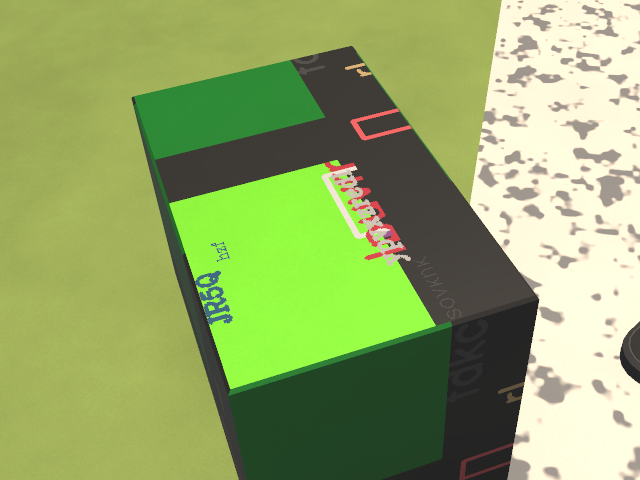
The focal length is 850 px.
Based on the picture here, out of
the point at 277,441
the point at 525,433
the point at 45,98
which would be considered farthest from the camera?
the point at 45,98

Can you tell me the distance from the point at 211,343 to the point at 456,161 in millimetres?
187

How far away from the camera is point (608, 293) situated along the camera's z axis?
0.285 metres

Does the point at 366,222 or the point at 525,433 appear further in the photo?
the point at 525,433

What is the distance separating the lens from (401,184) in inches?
8.43

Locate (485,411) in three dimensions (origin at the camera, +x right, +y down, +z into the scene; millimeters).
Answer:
(41, 42, 208)

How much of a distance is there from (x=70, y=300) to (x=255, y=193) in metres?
0.114

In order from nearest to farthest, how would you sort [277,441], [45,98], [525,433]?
[277,441] → [525,433] → [45,98]

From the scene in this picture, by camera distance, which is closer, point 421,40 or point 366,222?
point 366,222

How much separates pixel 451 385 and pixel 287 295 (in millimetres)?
44

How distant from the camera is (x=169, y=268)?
0.307 m

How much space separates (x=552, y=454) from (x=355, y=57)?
131mm

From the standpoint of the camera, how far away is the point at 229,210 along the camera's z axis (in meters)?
0.211

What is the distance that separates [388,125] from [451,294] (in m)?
0.065

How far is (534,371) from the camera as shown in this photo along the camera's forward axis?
264mm

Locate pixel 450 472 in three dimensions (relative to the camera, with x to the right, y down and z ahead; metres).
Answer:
(0.034, 0.061, 0.222)

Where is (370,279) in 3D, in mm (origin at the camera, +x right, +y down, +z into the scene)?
(11, 9, 191)

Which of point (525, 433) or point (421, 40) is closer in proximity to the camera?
point (525, 433)

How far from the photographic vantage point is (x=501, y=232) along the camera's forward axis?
31.0cm

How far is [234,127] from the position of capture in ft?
0.775

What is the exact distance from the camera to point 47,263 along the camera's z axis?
1.024 feet

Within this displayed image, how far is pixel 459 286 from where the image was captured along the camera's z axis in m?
0.188
